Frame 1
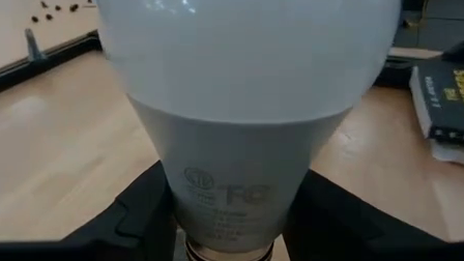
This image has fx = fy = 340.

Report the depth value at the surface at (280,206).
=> The camera is 8.1 cm from the surface at (280,206).
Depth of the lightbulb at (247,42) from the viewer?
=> The depth is 5.7 cm.
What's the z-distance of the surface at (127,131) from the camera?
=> It's about 32.3 cm away.
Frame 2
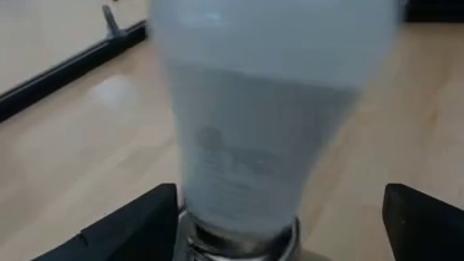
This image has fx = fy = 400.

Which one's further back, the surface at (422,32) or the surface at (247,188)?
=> The more distant is the surface at (422,32).
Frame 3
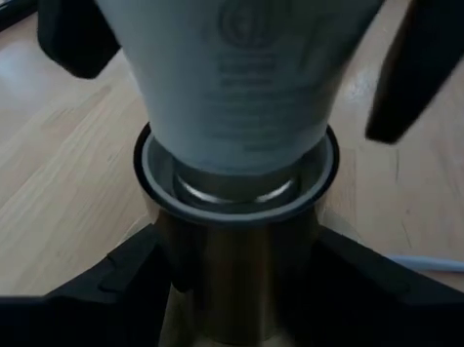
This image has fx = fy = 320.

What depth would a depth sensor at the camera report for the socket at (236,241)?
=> It's 6.4 cm away.
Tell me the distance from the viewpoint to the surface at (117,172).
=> The camera is 16.9 cm from the surface at (117,172).
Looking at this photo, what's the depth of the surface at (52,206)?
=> The depth is 15.4 cm.
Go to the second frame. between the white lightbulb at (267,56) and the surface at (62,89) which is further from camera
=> The surface at (62,89) is further away.
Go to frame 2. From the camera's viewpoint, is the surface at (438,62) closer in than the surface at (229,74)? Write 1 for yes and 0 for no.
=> 0
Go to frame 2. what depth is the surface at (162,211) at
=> It's about 9.1 cm away.
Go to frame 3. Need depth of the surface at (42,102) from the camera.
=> Its depth is about 22.2 cm.
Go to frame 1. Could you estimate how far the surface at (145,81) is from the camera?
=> Close to 6.4 cm.
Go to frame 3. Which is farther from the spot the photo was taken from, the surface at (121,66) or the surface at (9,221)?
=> The surface at (121,66), by depth.
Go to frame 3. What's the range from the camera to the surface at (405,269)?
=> That's 7.2 cm.
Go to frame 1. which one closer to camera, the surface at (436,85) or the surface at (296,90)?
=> The surface at (296,90).
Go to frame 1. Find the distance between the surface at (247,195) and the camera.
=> The depth is 7.4 cm.
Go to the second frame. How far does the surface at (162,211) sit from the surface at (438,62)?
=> Straight line: 33.4 cm.
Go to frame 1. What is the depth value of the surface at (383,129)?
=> About 34.9 cm from the camera.
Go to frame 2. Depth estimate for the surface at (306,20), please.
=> 7.4 cm, roughly.
